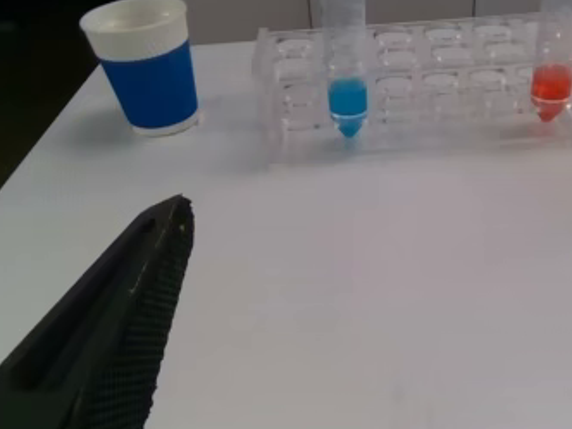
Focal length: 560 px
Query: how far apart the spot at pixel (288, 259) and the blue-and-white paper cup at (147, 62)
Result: 0.199 m.
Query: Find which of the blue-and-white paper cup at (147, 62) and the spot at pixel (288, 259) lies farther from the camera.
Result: The blue-and-white paper cup at (147, 62).
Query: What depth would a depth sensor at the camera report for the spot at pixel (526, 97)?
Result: 0.387 m.
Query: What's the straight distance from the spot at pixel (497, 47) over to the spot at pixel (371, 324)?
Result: 0.226 m.
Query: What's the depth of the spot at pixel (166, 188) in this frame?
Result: 0.416 m.
